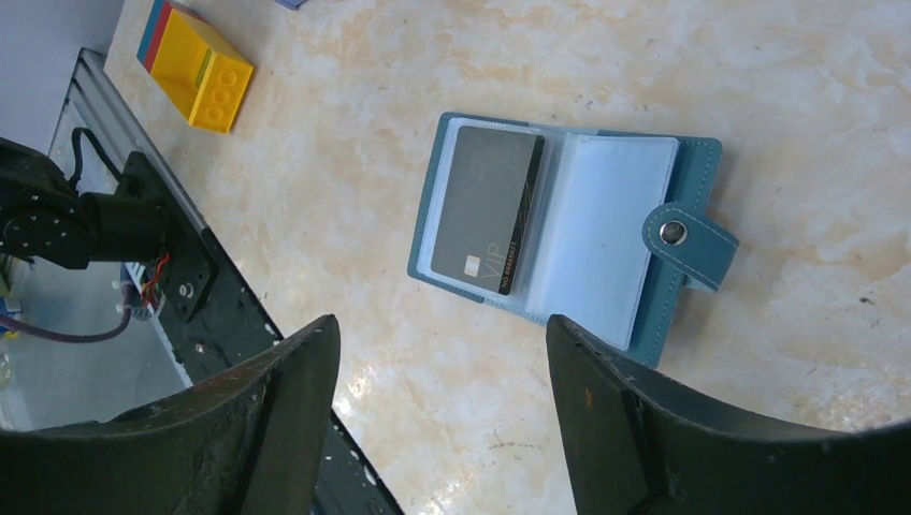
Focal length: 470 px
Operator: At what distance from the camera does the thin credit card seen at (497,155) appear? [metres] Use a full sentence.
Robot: The thin credit card seen at (497,155) appears at a camera distance of 0.251 metres.
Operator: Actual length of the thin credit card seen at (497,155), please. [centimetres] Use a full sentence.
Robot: End to end, the thin credit card seen at (497,155) spans about 8.6 centimetres.
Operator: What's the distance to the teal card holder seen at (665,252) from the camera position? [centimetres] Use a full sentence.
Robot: The camera is separated from the teal card holder seen at (665,252) by 17.7 centimetres.
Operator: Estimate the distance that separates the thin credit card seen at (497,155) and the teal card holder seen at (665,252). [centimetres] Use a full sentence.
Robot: From the thin credit card seen at (497,155) to the teal card holder seen at (665,252) it is 10.8 centimetres.
